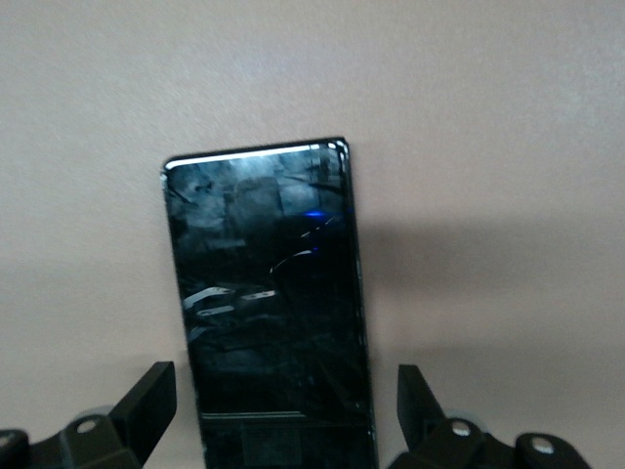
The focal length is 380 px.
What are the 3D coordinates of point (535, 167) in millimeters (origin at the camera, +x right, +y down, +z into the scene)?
(87, -27, 149)

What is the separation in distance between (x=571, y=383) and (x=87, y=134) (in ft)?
0.74

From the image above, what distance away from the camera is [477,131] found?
0.15 meters

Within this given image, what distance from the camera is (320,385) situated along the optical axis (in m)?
0.15

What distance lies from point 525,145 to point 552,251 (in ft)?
0.15

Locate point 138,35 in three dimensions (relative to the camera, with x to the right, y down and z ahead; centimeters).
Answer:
(-6.8, -7.7, 14.4)

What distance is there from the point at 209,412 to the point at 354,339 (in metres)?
0.07

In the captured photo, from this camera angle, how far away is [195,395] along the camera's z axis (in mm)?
154

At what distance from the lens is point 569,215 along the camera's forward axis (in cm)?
15.1

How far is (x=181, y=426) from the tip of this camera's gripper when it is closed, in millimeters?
53

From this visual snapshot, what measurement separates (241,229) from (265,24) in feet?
0.26

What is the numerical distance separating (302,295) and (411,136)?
75 mm

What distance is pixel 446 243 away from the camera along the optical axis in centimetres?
15.3

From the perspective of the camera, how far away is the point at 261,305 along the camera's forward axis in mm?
148

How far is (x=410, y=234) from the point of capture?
0.500 feet

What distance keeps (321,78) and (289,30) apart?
0.071 feet

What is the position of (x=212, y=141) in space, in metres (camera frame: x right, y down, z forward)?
(-0.040, -0.037, 0.148)

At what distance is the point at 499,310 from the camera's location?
0.16m

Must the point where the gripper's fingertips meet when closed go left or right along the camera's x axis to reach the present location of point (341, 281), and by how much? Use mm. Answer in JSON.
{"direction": "right", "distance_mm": 21}

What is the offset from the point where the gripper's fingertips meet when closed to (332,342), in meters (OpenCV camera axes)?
(0.018, -0.018, -0.014)

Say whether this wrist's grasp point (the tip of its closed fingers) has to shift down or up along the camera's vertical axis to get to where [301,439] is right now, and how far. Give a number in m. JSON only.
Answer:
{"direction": "down", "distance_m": 0.024}

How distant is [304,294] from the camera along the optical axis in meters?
0.15
